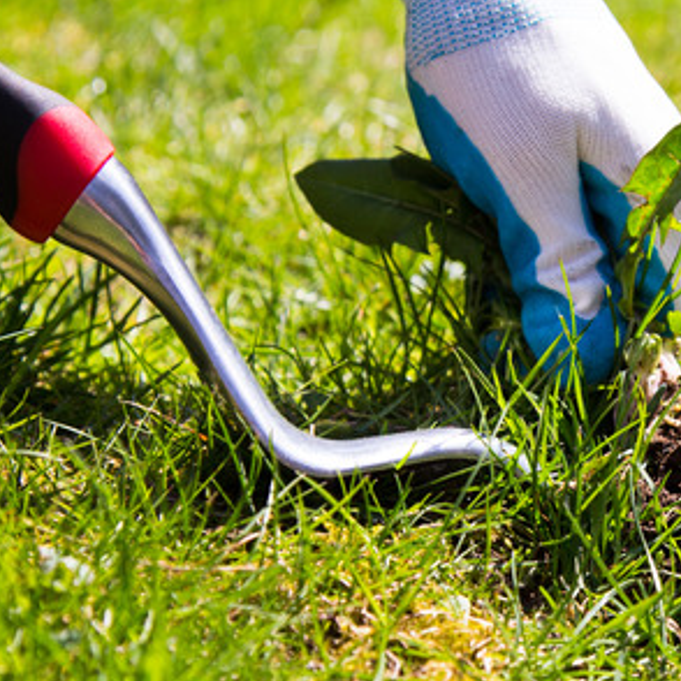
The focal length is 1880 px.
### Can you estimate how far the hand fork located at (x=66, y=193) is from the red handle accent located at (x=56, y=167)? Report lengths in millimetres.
8 millimetres.

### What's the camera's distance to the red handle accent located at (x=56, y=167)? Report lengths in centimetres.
58.2 centimetres.

